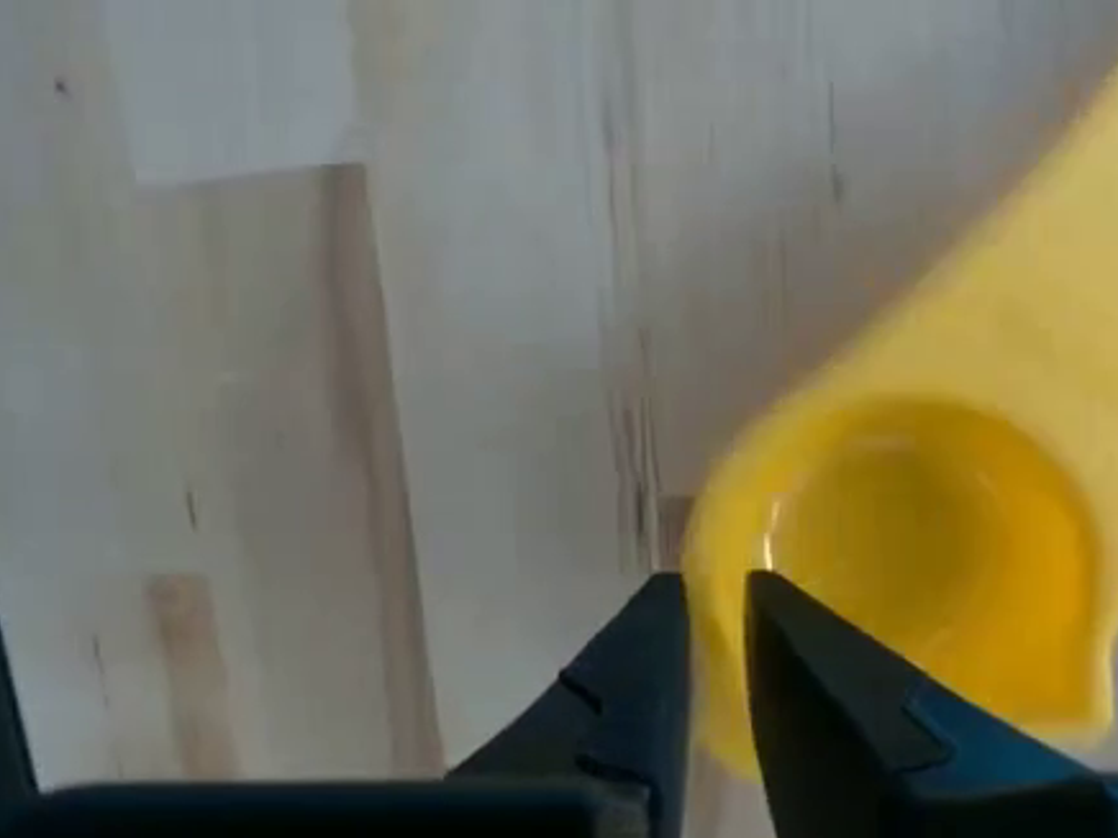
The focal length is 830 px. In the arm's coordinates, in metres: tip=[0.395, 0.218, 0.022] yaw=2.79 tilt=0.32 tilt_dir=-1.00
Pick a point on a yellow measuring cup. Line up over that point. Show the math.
Yellow measuring cup: at (955, 485)
Spot straight below the gripper: (750, 554)
Error right in the picture ~ 0.030 m
Error up in the picture ~ 0.015 m
Picture right, in the arm's axes = (cos(yaw), sin(yaw)) = (cos(2.79), sin(2.79)) = (-0.939, 0.344)
Picture up, in the arm's axes = (-sin(yaw), cos(yaw)) = (-0.344, -0.939)
Move = error right * picture right + error up * picture up = 0.030 * (-0.939, 0.344) + 0.015 * (-0.344, -0.939) = (-0.033, -0.004) m
Goal = tip + move = (0.395, 0.218) + (-0.033, -0.004) = (0.362, 0.214) m
Distance to move = sqrt((-0.033)**2 + (-0.004)**2) = 0.033 m
Lined up before moving (within 0.02 m)? 0.033 >= 0.02, so no
